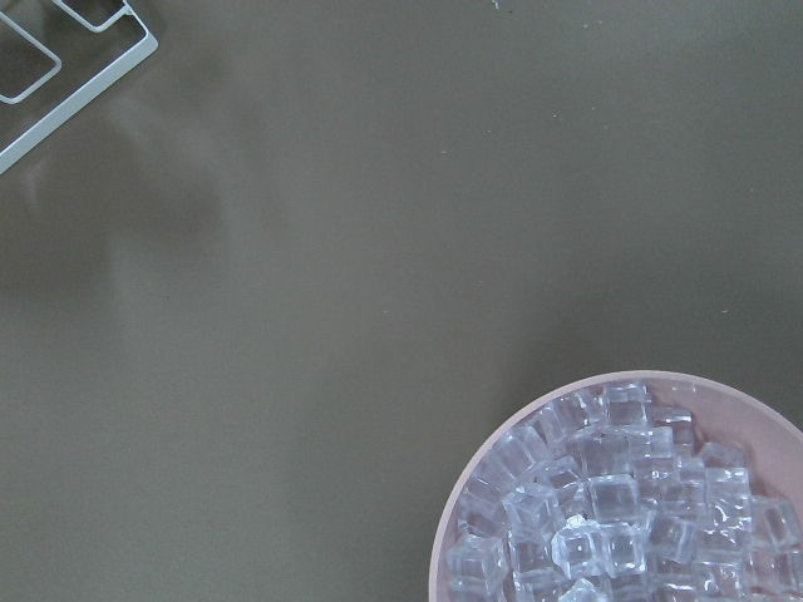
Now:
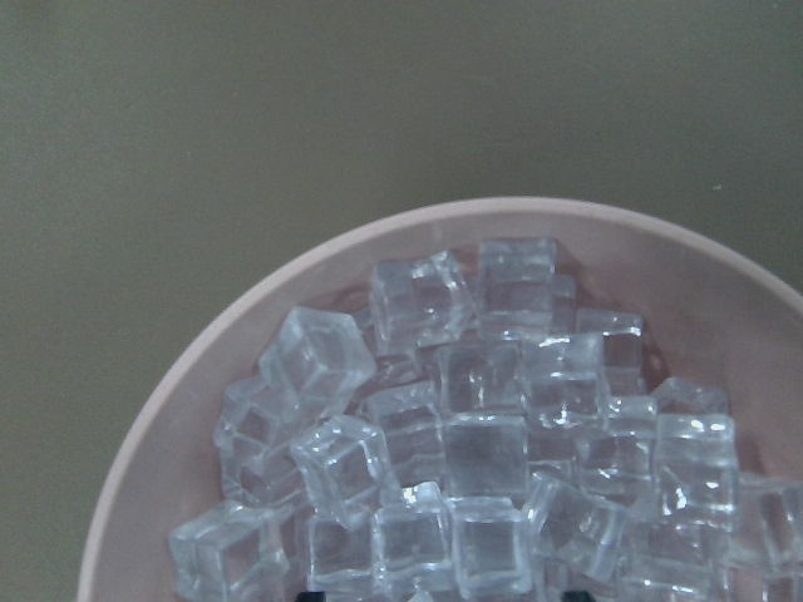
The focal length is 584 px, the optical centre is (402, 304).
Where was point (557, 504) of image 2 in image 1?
[654, 524]
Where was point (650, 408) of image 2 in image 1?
[701, 464]
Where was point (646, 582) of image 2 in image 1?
[706, 563]
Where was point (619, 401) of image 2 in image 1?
[681, 459]
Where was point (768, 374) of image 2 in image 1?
[764, 444]
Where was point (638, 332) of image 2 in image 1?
[688, 419]
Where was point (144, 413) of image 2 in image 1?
[453, 494]
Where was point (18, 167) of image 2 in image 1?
[275, 329]
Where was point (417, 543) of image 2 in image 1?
[577, 551]
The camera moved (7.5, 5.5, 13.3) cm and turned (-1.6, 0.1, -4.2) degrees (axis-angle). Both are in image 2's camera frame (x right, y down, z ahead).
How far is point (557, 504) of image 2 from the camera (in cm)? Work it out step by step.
In image 1: (654, 524)
Lens distortion: small
With the camera's turn undone = (654, 524) rotated by (1.6, -0.1, 4.2) degrees = (634, 523)
Shift in x = 634 − 557 = 77 px
Pixels from centre = 634 − 402 = 232 px
Depth = (focal length × move right − pixels from centre × move ahead) ÷ shift = (584 × 7.5 − 232 × 13.3) ÷ 77 = (4380 − 3085.6) ÷ 77 = 1294.4 ÷ 77 = 16.8 cm
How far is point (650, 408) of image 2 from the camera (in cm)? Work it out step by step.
In image 1: (701, 464)
Lens distortion: small
With the camera's turn undone = (701, 464) rotated by (1.6, -0.1, 4.2) degrees = (686, 468)
Shift in y = 468 − 408 = 60 px
Pixels from centre = 468 − 304 = 164 px
Depth = (focal length × move down − pixels from centre × move ahead) ÷ shift = (584 × 5.5 − 164 × 13.3) ÷ 60 = (3212 − 2181.2) ÷ 60 = 1030.8 ÷ 60 = 17.2 cm
